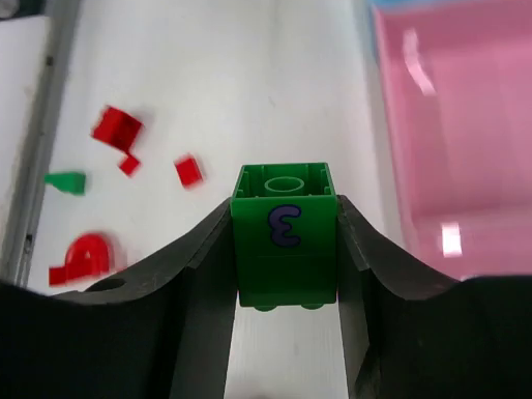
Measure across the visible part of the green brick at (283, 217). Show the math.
Real span ~ 4.8 cm
Edges: (282, 165), (287, 304)
Span in pixels = sqrt((287 - 282)**2 + (304 - 165)**2) = 139 px
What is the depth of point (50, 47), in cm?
42.6
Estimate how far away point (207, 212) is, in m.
0.339
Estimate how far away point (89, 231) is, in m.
0.355
